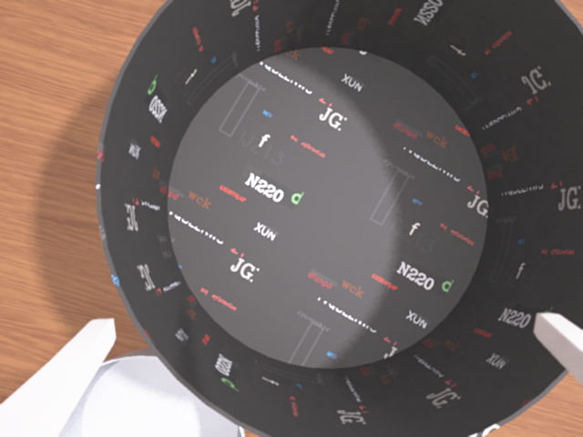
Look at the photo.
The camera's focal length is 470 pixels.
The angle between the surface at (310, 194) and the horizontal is 0°.
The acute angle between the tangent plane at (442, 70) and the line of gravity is 1°.
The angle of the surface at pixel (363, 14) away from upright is 1°.
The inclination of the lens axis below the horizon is 85°.
